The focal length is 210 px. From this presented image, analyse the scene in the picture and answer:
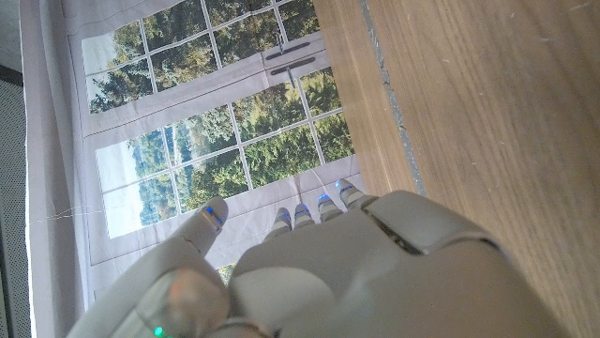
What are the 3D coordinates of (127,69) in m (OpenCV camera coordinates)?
(-0.492, -0.283, 0.618)

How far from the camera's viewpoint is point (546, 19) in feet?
0.350

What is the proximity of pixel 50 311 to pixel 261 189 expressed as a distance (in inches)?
22.73

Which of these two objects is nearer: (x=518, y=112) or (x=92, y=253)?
(x=518, y=112)

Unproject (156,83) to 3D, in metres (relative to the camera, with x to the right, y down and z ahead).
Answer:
(-0.401, -0.240, 0.604)

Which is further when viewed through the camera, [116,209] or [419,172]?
[116,209]

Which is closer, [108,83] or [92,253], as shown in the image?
[92,253]

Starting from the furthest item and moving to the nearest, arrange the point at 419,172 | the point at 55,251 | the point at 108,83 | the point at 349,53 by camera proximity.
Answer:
the point at 108,83 > the point at 55,251 > the point at 349,53 > the point at 419,172

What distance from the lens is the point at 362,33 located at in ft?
1.050

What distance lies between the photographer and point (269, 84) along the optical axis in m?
0.573

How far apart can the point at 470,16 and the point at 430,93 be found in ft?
0.216

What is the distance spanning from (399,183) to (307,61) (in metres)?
0.406

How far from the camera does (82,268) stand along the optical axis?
1.780ft

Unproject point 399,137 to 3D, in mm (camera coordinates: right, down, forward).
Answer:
(143, -46, 287)

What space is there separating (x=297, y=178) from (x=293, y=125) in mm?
131

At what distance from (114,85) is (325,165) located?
0.647 meters

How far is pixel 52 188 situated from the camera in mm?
560

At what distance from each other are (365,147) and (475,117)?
28.0cm

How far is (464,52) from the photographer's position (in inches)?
6.16

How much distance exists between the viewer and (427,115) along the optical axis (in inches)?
8.52

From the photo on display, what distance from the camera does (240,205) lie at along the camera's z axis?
1.775 ft

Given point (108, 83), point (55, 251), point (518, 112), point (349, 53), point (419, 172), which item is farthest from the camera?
point (108, 83)

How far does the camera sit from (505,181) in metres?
0.149
